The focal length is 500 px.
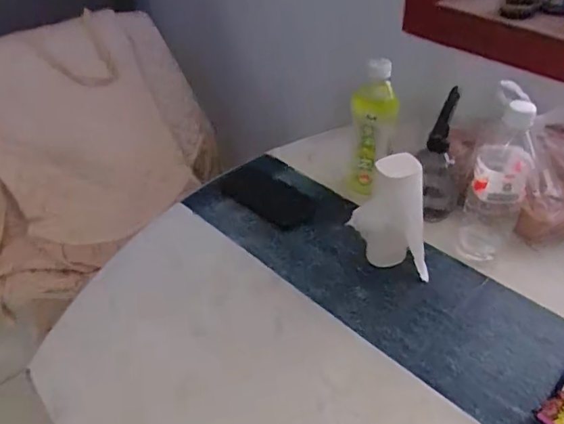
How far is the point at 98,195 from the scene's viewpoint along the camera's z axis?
49.20 inches

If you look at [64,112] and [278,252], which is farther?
[64,112]

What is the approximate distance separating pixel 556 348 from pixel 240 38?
888 millimetres

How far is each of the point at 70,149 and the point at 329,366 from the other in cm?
93.0

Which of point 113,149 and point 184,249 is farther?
point 113,149

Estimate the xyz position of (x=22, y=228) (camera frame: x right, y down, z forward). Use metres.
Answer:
(-0.631, 0.040, 1.212)

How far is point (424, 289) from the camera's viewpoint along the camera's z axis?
68.4 centimetres

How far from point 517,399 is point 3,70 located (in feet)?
4.01

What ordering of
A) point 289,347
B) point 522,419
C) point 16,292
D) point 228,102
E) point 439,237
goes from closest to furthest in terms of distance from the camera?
point 522,419
point 289,347
point 439,237
point 16,292
point 228,102

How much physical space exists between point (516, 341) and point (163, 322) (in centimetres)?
44.8

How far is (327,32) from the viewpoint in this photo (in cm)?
122.0

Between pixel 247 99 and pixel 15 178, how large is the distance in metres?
0.62

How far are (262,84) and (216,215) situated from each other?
0.60 metres

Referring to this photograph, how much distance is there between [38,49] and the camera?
1.17 meters

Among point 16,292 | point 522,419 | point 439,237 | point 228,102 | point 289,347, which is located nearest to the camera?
point 522,419

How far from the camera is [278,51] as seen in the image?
121.3 cm

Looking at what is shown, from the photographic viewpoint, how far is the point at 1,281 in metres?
1.22

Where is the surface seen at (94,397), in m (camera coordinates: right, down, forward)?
(-0.219, 0.216, 0.581)

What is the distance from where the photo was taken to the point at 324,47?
4.207ft

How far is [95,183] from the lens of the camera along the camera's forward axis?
1245mm

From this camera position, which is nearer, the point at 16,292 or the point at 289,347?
the point at 289,347

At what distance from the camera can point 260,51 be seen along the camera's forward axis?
1.20m

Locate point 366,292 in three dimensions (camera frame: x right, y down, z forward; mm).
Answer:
(116, 110, 685)
